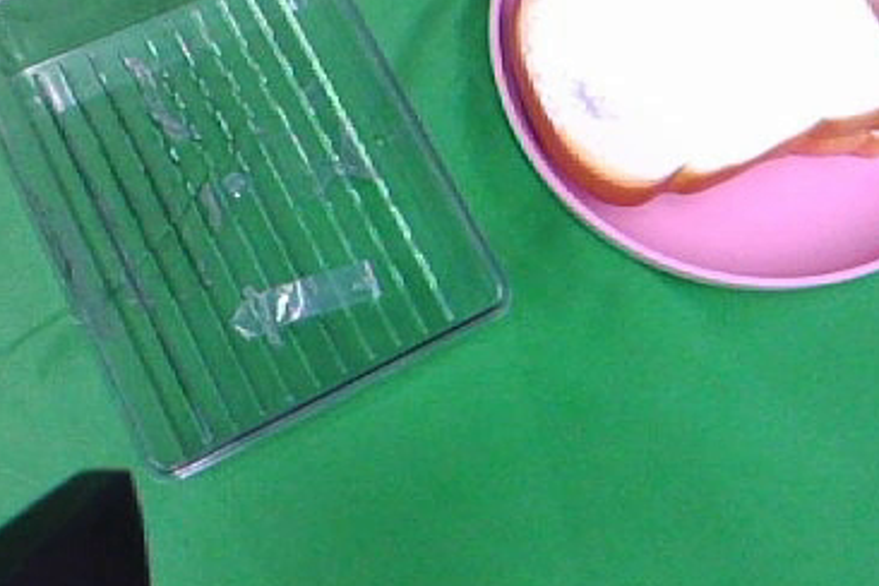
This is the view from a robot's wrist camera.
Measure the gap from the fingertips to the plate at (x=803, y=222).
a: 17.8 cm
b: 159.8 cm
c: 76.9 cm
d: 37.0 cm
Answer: d
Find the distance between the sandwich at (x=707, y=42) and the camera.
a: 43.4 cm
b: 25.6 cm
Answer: a
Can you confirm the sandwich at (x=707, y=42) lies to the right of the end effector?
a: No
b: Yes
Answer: b
